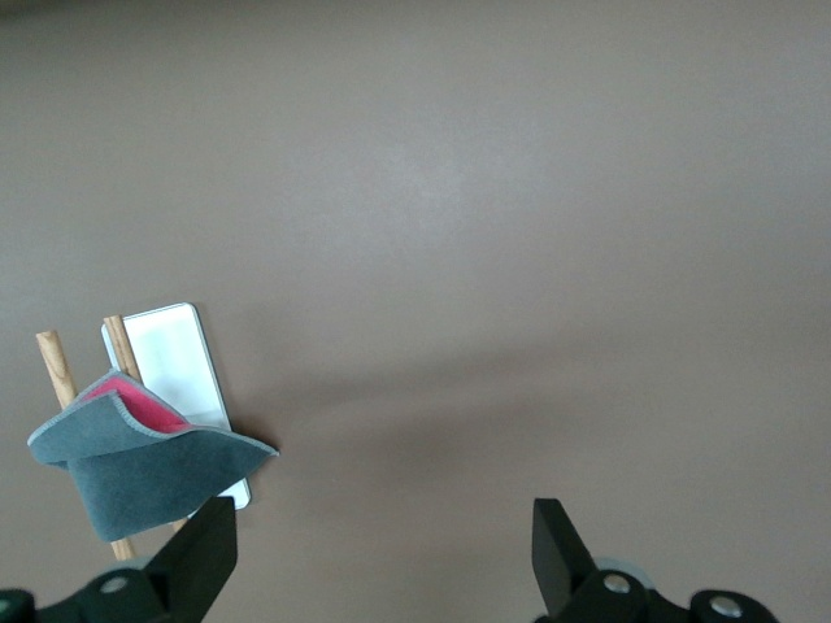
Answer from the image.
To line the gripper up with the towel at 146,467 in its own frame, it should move 0.24 metres left and 0.10 metres down.
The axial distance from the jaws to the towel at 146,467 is 0.28 metres.
